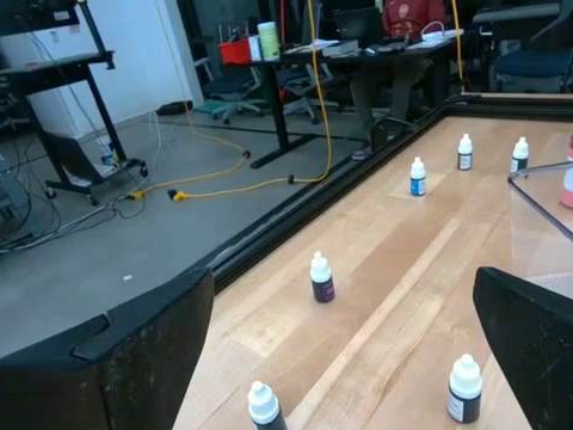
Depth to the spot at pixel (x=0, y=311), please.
~160cm
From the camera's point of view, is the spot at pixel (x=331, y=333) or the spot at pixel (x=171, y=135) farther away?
The spot at pixel (x=171, y=135)
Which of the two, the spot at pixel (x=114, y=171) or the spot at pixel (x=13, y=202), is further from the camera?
The spot at pixel (x=114, y=171)
